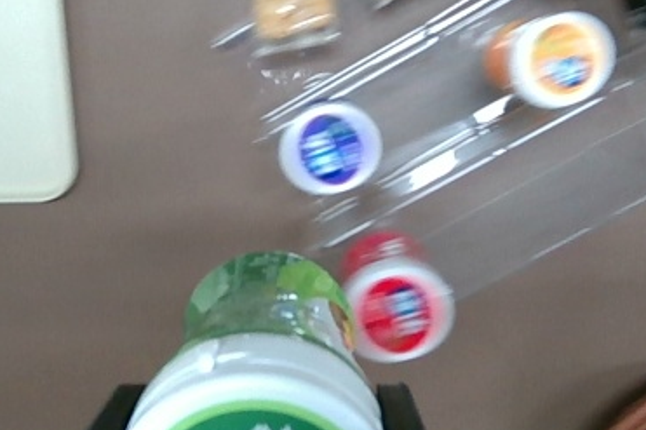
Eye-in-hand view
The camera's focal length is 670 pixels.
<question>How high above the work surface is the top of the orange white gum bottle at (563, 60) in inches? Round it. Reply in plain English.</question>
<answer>Measured up from the work surface, the highest point of the orange white gum bottle at (563, 60) is at 7 in.</answer>
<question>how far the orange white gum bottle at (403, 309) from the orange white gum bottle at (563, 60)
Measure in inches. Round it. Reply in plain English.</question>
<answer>The distance separating the orange white gum bottle at (403, 309) and the orange white gum bottle at (563, 60) is roughly 7 in.</answer>
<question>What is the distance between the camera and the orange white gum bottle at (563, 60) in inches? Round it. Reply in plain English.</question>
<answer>Measured from the camera, the orange white gum bottle at (563, 60) is 16 in away.</answer>
